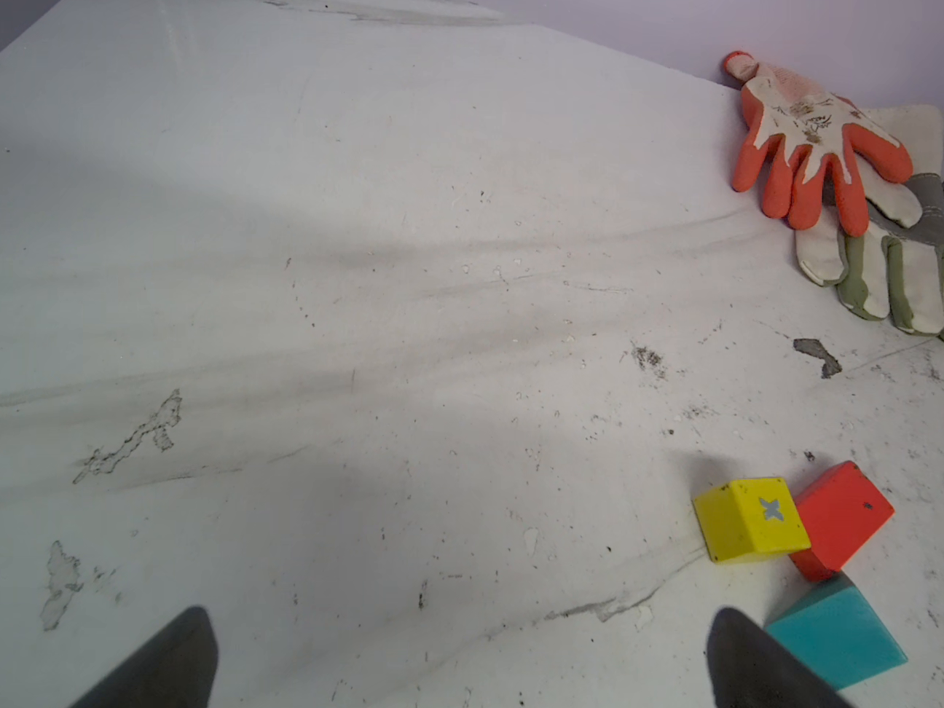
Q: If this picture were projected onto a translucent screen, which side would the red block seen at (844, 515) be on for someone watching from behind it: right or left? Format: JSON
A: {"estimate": "left"}
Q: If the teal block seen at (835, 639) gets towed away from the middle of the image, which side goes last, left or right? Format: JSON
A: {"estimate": "left"}
